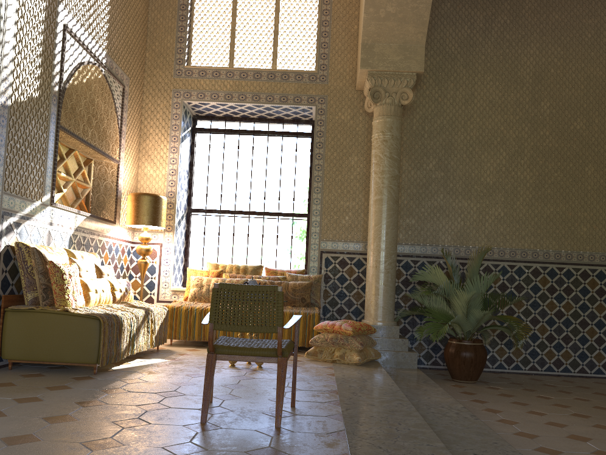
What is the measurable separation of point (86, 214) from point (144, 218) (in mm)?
1377

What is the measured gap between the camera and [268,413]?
4.99m

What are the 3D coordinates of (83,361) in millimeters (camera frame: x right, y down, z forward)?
(-2662, 1620, 6455)

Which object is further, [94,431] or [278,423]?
[278,423]

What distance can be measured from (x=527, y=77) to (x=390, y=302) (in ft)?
18.4

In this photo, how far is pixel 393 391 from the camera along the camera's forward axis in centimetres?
637

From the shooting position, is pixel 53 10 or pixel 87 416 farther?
pixel 53 10

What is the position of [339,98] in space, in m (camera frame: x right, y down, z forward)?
(0.76, -2.70, 11.47)

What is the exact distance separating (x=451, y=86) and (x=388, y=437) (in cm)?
881

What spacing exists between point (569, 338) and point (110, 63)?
10.3 meters

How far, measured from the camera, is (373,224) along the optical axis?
10.3 m

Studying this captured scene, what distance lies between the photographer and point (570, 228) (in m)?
11.0

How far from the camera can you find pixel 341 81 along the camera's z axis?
1151cm

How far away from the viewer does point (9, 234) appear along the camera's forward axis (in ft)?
22.3

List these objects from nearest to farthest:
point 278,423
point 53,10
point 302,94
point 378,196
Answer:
1. point 278,423
2. point 53,10
3. point 378,196
4. point 302,94

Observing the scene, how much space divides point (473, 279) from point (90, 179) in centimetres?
713

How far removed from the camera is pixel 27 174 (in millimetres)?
7181

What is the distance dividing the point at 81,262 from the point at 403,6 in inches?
280

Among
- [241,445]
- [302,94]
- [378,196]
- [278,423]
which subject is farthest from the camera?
[302,94]

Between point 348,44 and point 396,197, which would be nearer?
point 396,197

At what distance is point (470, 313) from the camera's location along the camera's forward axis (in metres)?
8.99

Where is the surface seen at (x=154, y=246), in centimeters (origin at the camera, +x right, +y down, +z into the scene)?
(-310, 40, 1125)

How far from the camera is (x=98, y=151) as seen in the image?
9.35 metres
